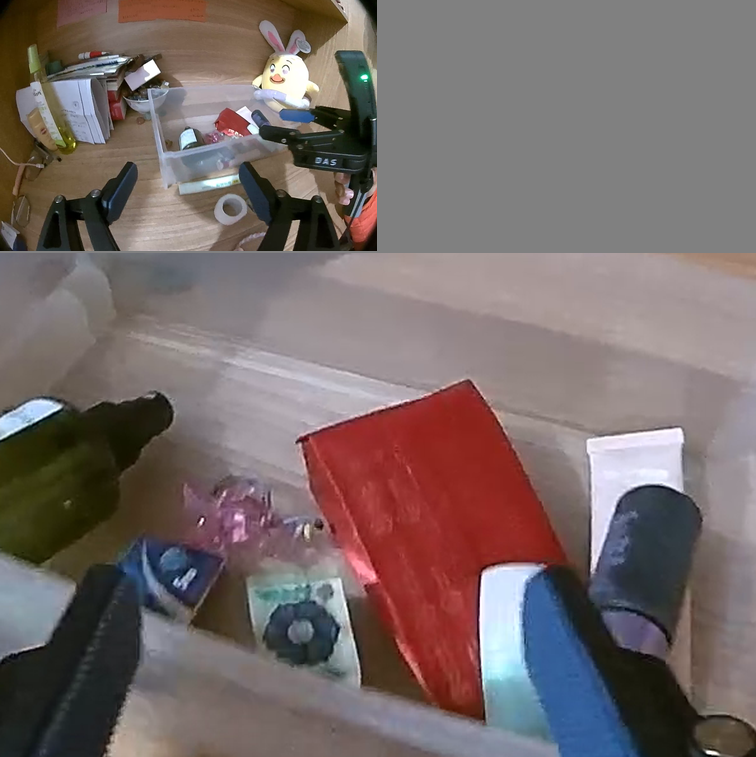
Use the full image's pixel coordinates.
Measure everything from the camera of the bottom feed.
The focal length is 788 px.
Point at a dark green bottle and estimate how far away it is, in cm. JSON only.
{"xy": [23, 468], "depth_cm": 19.2}
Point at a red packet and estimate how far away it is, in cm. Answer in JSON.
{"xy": [424, 526], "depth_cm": 21.1}
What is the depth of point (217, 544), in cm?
22.4
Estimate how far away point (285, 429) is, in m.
0.267
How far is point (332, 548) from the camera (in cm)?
22.7
